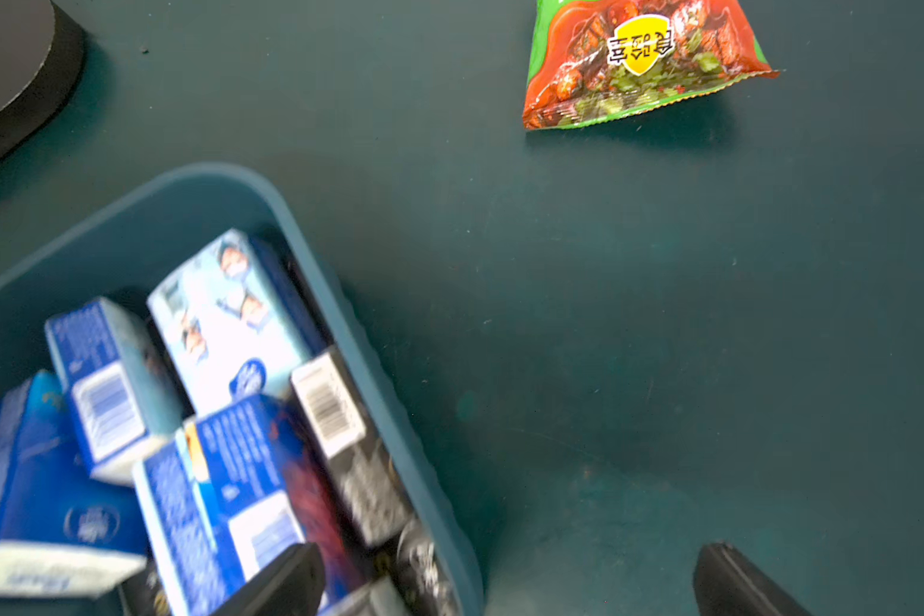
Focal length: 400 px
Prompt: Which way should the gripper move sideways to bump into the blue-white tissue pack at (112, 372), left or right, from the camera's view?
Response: left

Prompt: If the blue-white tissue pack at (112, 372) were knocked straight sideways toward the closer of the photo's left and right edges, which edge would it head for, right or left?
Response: left

